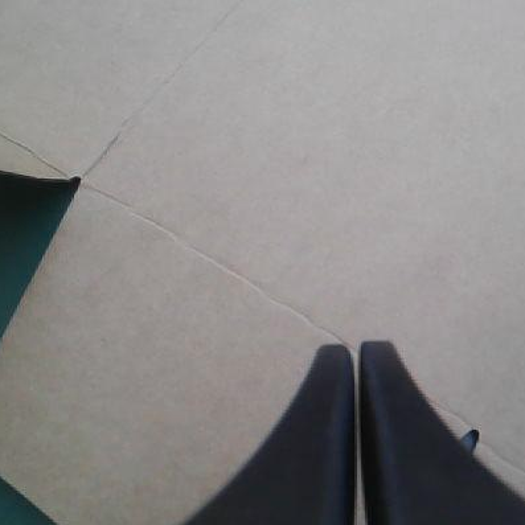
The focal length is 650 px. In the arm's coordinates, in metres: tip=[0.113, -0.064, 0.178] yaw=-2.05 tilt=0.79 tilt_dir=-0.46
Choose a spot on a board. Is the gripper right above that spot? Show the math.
Board: at (462, 134)
Where the gripper would land: (364, 451)
Gap right in the image ≈ 0.045 m
Gap up in the image ≈ 0.124 m
Image right, in the arm's axes = (cos(yaw), sin(yaw)) = (cos(-2.05), sin(-2.05)) = (-0.461, -0.887)
Image up, in the arm's axes = (-sin(yaw), cos(yaw)) = (0.887, -0.461)
Move = gap right * image right + gap up * image up = 0.045 * (-0.461, -0.887) + 0.124 * (0.887, -0.461) = (0.089, -0.097) m
Goal = tip + move = (0.113, -0.064) + (0.089, -0.097) = (0.202, -0.161) m
Length of the move = sqrt(0.089^2 + (-0.097)^2) = 0.132 m
Lined up (within 0.02 m)? 0.132 >= 0.02, so no
